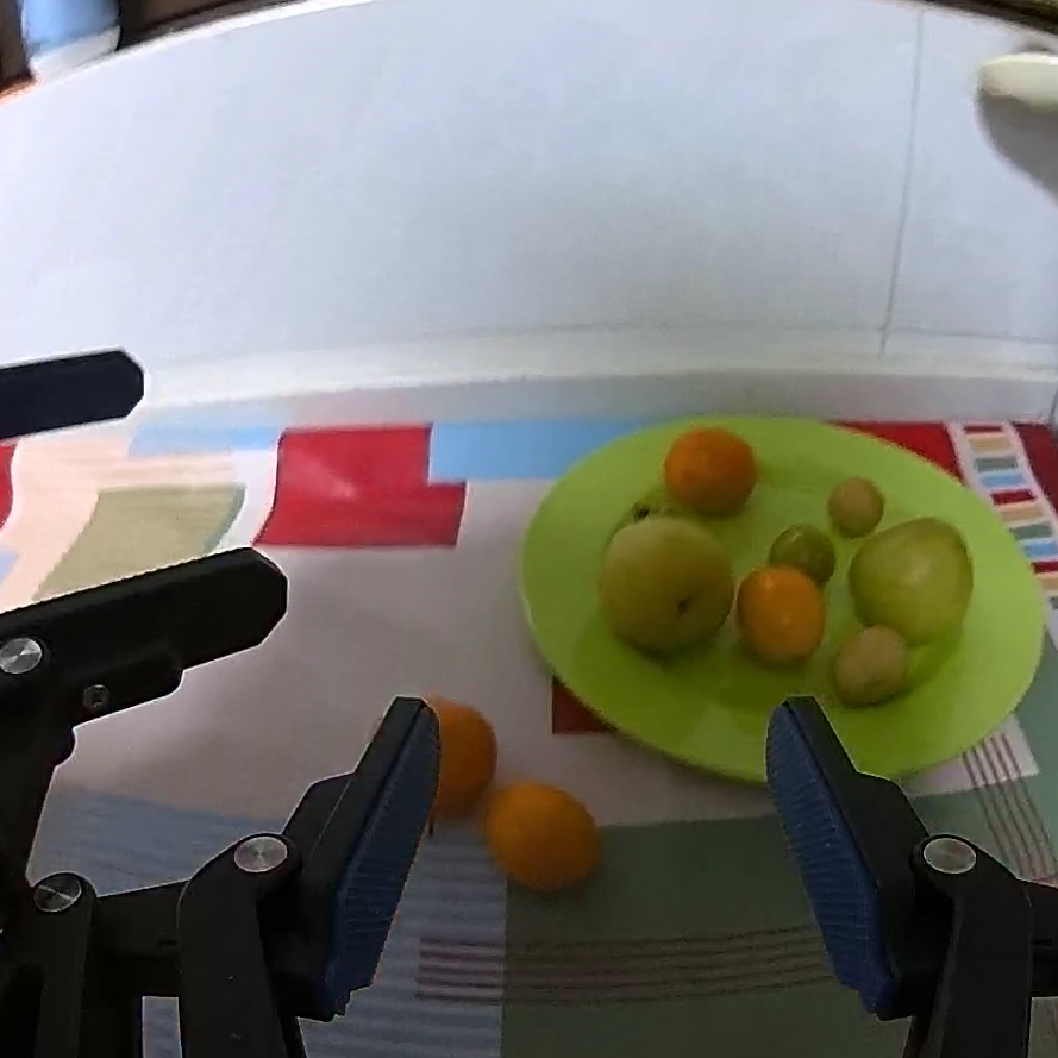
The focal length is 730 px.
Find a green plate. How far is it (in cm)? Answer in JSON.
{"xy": [701, 707], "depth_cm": 24.5}
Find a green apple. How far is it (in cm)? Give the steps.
Location: (668, 589)
Opposite edges: (645, 650), (688, 520)
Span in pixels = sqrt((688 - 645)^2 + (650 - 520)^2) = 137 px
Real span: about 4.9 cm
Depth = focal length * real span / span in pixels = 730 * 4.9 / 137 = 26.1 cm
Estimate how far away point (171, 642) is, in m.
0.099
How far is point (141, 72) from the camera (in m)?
0.269
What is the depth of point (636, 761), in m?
0.241
